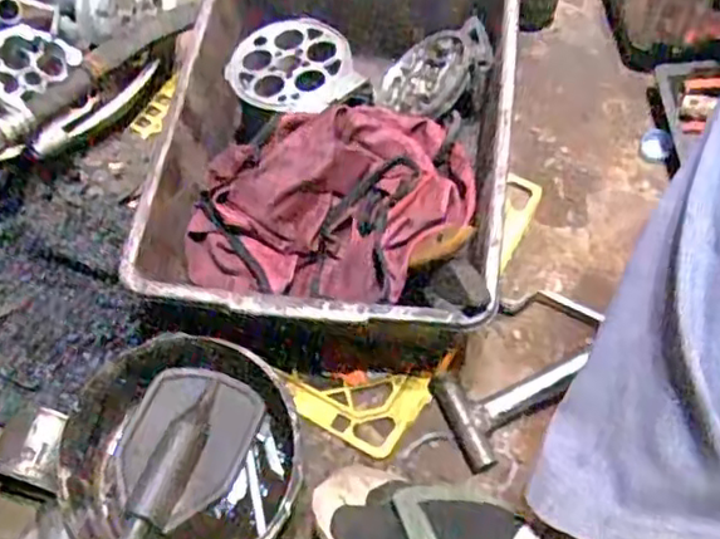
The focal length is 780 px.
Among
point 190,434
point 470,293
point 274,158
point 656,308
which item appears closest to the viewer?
point 190,434

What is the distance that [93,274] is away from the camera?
762 millimetres

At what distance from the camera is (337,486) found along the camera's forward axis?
590 mm

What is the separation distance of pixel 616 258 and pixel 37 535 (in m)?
0.572

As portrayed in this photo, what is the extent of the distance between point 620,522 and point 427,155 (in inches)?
14.47

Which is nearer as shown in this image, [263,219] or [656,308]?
[656,308]

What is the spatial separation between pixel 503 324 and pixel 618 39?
353mm

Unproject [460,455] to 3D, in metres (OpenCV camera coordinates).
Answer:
(0.087, 0.161, 0.670)

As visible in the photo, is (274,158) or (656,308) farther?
(274,158)

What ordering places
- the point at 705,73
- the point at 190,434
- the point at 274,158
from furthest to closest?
1. the point at 705,73
2. the point at 274,158
3. the point at 190,434

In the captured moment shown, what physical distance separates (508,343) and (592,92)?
1.000ft

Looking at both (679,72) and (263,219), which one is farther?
(679,72)

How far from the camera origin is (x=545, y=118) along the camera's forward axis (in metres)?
0.824

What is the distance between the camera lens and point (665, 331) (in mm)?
455

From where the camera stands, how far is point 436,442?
0.677 meters

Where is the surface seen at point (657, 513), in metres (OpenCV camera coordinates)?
(0.169, 0.138, 0.438)

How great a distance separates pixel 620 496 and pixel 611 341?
0.315ft

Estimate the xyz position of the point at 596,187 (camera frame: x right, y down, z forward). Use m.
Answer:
(0.240, -0.083, 0.788)

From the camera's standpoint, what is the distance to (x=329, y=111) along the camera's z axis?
68.6cm

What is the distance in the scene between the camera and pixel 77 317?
748 mm

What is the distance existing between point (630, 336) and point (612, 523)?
0.370 feet

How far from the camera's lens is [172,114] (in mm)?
711

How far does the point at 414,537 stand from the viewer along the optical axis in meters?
0.517
